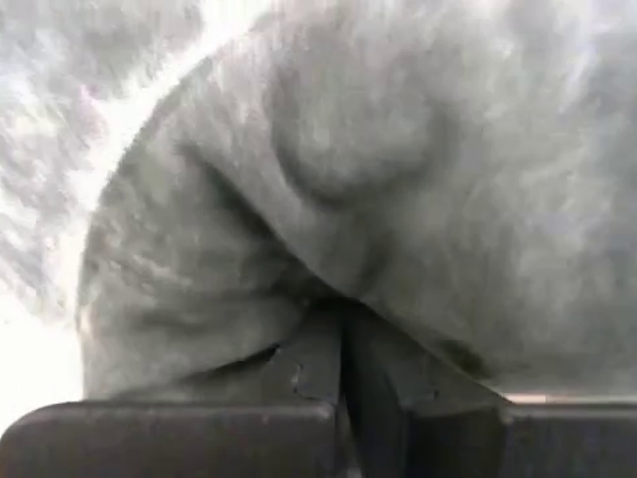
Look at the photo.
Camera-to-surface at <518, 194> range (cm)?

9.1 cm

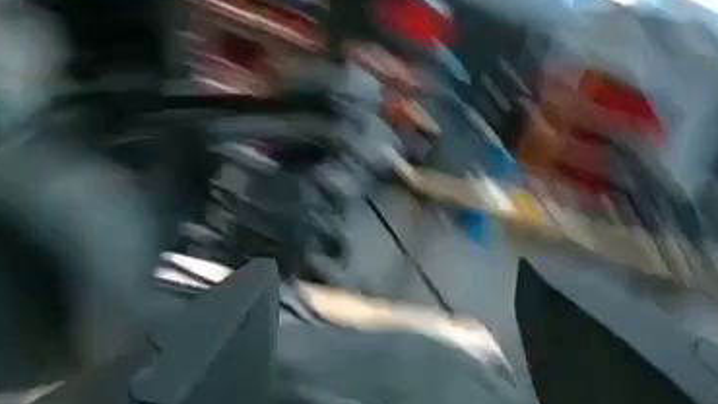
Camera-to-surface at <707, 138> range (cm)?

356.8 cm

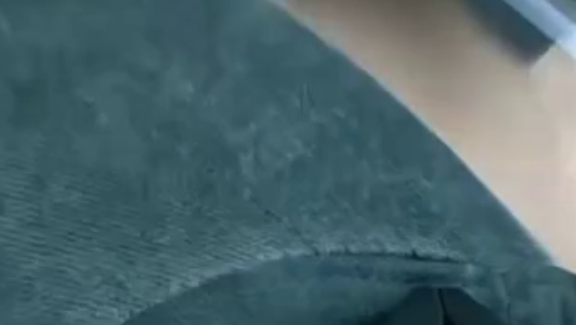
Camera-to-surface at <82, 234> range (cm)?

10.5 cm

